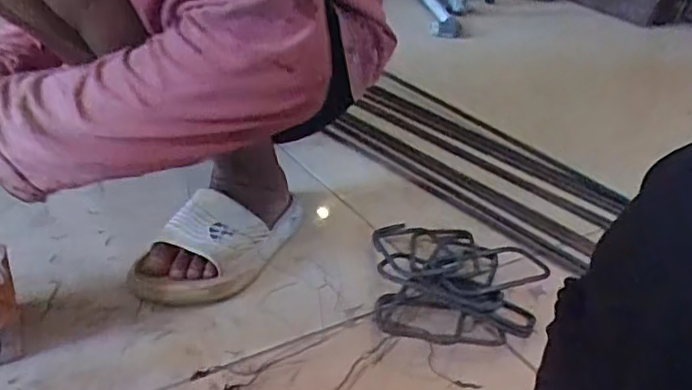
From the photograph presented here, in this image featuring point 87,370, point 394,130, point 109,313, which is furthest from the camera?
point 394,130

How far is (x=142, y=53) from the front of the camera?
435mm

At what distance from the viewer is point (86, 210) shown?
2.533ft

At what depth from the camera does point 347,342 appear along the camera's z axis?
2.203 ft

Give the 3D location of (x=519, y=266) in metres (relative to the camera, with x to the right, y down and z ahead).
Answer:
(0.223, 0.092, 0.825)

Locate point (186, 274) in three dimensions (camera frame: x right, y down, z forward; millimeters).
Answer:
(-171, 85, 689)

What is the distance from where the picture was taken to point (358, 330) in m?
0.690

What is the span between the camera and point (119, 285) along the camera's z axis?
695mm

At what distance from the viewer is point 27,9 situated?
596mm

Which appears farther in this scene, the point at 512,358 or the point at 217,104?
the point at 512,358

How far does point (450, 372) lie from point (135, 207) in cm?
41.9

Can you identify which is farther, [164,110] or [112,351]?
[112,351]

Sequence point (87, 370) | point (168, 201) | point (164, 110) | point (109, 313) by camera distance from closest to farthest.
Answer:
point (164, 110), point (87, 370), point (109, 313), point (168, 201)

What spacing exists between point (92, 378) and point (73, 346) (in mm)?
43

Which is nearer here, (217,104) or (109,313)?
(217,104)

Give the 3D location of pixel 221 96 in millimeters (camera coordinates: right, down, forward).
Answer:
(-88, -70, 455)

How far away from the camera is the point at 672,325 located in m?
0.330

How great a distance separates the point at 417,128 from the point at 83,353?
59.4 cm

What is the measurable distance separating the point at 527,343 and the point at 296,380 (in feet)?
0.840

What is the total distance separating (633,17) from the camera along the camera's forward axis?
2128mm

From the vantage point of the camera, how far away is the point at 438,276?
28.84 inches

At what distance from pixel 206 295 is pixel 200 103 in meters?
0.288

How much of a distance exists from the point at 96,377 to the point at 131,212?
0.807ft
